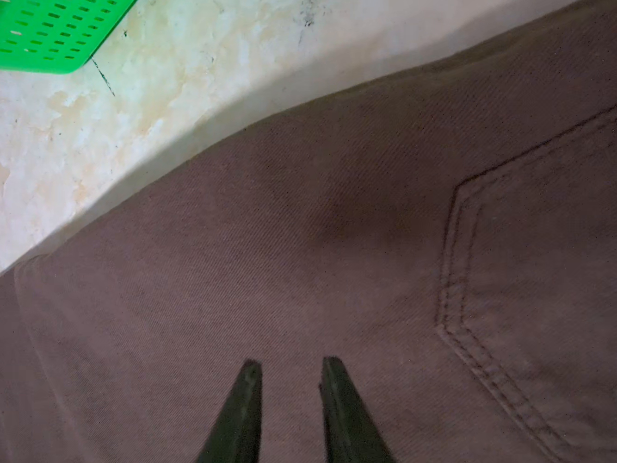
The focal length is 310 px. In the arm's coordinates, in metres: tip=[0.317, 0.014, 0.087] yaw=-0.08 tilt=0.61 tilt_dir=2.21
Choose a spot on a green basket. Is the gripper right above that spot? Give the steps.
Green basket: at (3, 3)
Where the gripper would land: (341, 321)
Offset right in the picture ~ -0.156 m
Offset up in the picture ~ 0.145 m
Picture right, in the arm's axes = (cos(yaw), sin(yaw)) = (cos(-0.08), sin(-0.08)) = (0.997, -0.080)
Picture up, in the arm's axes = (-sin(yaw), cos(yaw)) = (0.080, 0.997)
Move = offset right * picture right + offset up * picture up = -0.156 * (0.997, -0.080) + 0.145 * (0.080, 0.997) = (-0.144, 0.157) m
Target = tip + move = (0.317, 0.014) + (-0.144, 0.157) = (0.173, 0.171) m
Length of the move = sqrt((-0.144)**2 + 0.157**2) = 0.213 m
Lined up (within 0.02 m)? 0.213 >= 0.02, so no
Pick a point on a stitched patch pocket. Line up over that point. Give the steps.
Stitched patch pocket: at (583, 315)
Where the gripper would land: (341, 321)
Offset right in the picture ~ 0.088 m
Offset up in the picture ~ 0.018 m
Picture right, in the arm's axes = (cos(yaw), sin(yaw)) = (cos(-0.08), sin(-0.08)) = (0.997, -0.080)
Picture up, in the arm's axes = (-sin(yaw), cos(yaw)) = (0.080, 0.997)
Move = offset right * picture right + offset up * picture up = 0.088 * (0.997, -0.080) + 0.018 * (0.080, 0.997) = (0.089, 0.011) m
Target = tip + move = (0.317, 0.014) + (0.089, 0.011) = (0.406, 0.025) m
Length of the move = sqrt(0.089**2 + 0.011**2) = 0.090 m
Lined up before moving (within 0.02 m)? 0.090 >= 0.02, so no
